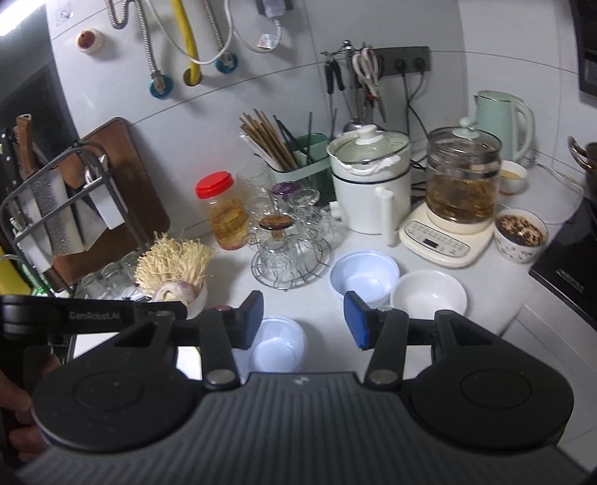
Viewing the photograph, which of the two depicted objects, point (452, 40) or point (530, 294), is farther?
point (452, 40)

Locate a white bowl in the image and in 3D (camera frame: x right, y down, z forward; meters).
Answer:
[428,294], at (0.210, 0.109, 0.418)

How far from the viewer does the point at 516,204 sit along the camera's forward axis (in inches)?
21.84

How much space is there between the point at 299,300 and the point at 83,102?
2.135 ft

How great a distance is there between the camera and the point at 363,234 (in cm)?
60.0

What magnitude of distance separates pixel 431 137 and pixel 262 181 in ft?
1.220

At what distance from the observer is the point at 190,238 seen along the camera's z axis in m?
0.715

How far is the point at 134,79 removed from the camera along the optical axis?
0.468 metres

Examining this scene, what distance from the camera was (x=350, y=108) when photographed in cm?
65.6

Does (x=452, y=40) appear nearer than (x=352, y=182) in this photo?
No

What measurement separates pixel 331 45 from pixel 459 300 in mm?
655

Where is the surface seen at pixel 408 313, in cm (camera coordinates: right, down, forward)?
(16.9, 13.3, 40.4)

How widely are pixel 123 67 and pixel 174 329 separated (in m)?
0.640

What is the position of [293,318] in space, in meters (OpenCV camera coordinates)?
(-0.015, 0.153, 0.460)

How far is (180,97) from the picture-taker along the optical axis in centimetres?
53.6

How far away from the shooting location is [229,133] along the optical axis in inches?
24.60

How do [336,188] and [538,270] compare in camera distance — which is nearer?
[538,270]

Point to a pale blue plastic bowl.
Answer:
[278, 344]

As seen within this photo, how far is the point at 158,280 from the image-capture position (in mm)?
468
